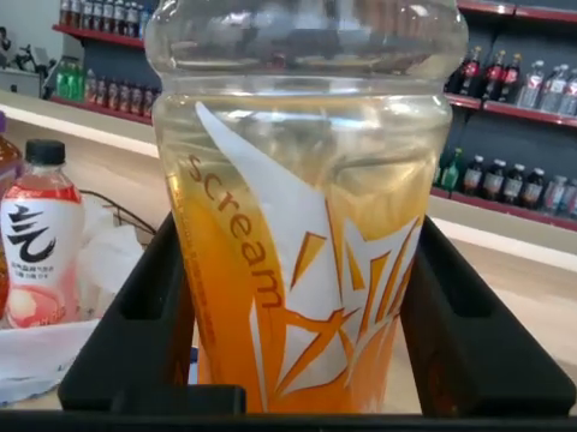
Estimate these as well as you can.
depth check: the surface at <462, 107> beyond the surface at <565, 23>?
Yes
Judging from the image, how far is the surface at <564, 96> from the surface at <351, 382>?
About 6.6 ft
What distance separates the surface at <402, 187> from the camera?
About 0.3 ft
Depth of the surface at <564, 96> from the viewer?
About 5.5 ft
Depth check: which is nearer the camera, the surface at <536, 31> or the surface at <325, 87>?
The surface at <325, 87>
